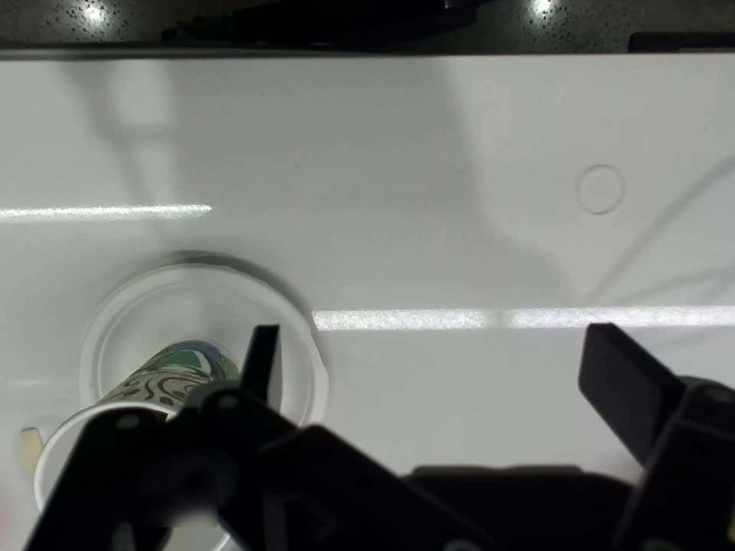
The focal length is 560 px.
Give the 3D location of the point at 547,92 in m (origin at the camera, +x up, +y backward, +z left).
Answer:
(0.096, -0.304, -0.094)

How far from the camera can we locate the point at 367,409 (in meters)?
0.347

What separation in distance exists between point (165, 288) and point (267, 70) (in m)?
0.134

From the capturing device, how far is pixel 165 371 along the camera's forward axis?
10.41 inches

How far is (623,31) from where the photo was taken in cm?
106.9

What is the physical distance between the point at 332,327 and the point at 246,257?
0.065 meters

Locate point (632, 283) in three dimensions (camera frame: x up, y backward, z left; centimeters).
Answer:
(-0.5, -33.4, -15.1)

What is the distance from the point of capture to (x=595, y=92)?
0.306 m

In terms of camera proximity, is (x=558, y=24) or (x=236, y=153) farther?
(x=558, y=24)

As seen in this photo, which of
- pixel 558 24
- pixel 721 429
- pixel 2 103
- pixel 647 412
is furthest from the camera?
pixel 558 24

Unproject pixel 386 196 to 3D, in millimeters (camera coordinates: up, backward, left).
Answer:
(44, -313, -10)

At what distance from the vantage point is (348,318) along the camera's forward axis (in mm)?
331

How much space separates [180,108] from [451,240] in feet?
0.542

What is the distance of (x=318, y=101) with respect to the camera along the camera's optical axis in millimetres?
299

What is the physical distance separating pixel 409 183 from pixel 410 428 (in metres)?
0.152

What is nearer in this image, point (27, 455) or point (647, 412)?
point (647, 412)

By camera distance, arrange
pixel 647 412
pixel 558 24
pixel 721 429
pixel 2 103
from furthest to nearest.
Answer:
pixel 558 24
pixel 2 103
pixel 647 412
pixel 721 429

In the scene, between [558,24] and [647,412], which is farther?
[558,24]

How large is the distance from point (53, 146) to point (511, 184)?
0.252m

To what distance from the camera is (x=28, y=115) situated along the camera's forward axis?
0.292 m

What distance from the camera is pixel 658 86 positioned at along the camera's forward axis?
1.007 feet

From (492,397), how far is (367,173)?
15.7 centimetres

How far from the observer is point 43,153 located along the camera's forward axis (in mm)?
297
